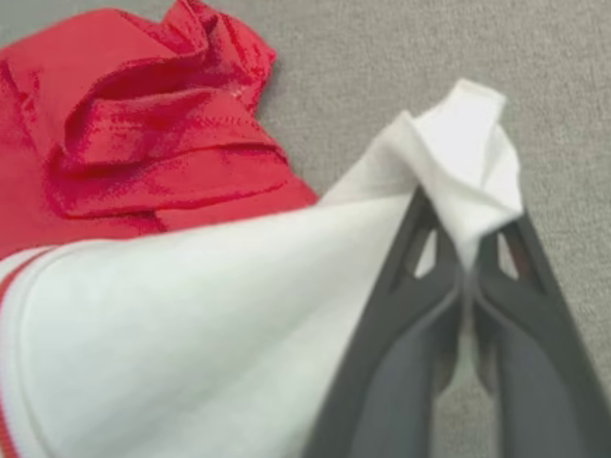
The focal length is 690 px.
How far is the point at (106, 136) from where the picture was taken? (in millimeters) About 290 millimeters.
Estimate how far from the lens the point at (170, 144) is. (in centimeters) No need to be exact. The camera is 29 centimeters from the point at (170, 144).
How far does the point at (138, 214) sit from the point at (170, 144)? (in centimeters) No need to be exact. Estimated: 3 centimeters.
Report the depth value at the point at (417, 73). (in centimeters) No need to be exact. Roughly 29 centimeters from the viewpoint.
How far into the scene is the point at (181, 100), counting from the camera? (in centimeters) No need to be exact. It's roughly 29 centimeters from the lens.
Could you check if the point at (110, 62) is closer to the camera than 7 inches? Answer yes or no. no
